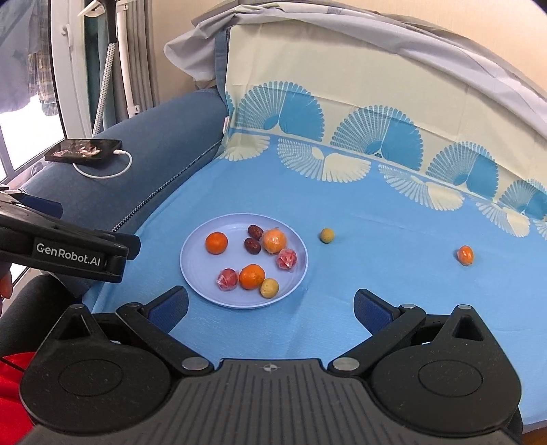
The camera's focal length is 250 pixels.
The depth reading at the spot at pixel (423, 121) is 57.1 centimetres.
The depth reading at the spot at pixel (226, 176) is 60.4 centimetres.
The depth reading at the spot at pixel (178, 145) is 52.1 centimetres.
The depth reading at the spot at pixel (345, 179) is 61.5 centimetres.
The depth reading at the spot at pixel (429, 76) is 50.4 centimetres.
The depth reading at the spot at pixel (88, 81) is 67.5 centimetres.
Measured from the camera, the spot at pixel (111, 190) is 35.8 centimetres away.
